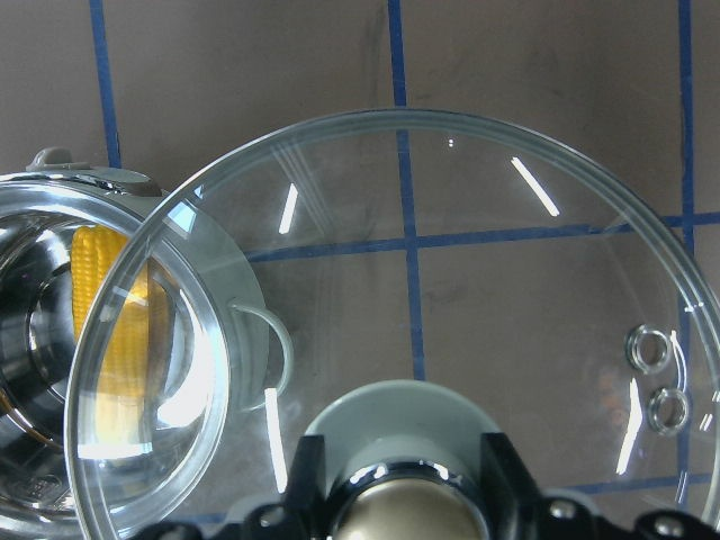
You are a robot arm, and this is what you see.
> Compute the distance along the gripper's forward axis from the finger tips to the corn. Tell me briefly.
7.7 inches along the approach axis.
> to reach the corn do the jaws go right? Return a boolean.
False
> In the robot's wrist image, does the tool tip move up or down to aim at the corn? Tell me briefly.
I'd say up.
